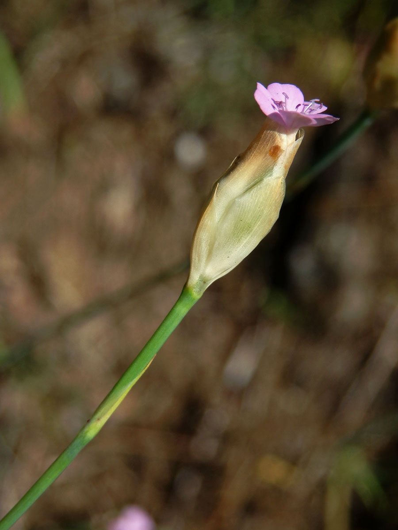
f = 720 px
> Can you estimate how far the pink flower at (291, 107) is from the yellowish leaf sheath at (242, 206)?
0.9 centimetres
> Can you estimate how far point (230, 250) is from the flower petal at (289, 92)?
1.4 centimetres
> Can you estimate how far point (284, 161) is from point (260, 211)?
0.5 centimetres
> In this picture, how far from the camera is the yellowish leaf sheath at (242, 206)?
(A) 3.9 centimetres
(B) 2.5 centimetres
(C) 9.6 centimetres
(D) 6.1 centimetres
(D)
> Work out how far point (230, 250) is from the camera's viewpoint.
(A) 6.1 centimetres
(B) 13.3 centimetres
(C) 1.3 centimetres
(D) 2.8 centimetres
(A)
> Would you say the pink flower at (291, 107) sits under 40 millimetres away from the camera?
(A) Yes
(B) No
(B)
